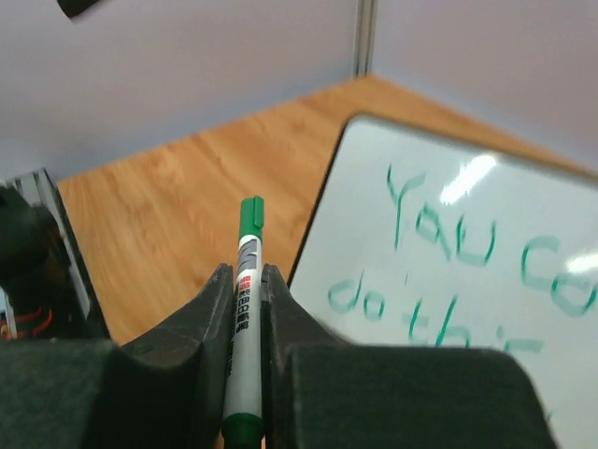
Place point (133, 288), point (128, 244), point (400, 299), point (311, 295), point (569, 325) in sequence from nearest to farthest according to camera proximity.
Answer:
point (569, 325)
point (400, 299)
point (311, 295)
point (133, 288)
point (128, 244)

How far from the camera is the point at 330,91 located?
2.879 ft

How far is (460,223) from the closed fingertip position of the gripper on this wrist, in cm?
24.6

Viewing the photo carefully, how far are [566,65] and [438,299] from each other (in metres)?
0.500

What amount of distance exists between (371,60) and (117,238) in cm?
70.5

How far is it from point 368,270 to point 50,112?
0.582 metres

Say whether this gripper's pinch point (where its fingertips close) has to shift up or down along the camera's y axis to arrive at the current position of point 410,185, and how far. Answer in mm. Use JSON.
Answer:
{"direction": "up", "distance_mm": 53}

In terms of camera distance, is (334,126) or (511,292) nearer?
(511,292)

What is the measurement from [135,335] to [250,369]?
1.263 feet

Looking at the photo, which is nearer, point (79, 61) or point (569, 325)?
point (569, 325)

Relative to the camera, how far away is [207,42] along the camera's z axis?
28.39 inches

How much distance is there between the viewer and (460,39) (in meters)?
0.747

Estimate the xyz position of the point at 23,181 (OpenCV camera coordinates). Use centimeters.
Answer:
(-47.0, -7.3, 64.4)

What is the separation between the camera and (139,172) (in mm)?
664

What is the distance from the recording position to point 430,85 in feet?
2.758

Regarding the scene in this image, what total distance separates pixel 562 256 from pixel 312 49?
27.71 inches

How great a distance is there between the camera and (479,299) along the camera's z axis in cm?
33.6

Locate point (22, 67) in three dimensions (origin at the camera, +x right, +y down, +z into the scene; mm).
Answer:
(-420, -238, 571)

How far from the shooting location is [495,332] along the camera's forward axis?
0.332 metres

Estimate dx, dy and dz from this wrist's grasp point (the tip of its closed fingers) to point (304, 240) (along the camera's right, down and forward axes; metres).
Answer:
(0.023, -0.002, 0.262)

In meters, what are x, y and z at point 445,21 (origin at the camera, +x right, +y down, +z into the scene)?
(0.268, -0.375, 0.757)

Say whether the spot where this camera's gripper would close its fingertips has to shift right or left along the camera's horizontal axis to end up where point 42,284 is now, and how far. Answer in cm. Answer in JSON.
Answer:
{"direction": "left", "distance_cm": 26.6}

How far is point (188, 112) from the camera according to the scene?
770 mm

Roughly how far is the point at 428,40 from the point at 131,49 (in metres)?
0.559

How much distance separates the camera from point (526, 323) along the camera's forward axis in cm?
32.2

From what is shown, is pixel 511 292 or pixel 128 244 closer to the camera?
pixel 511 292

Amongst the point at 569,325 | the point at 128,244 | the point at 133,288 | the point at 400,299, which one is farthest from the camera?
the point at 128,244
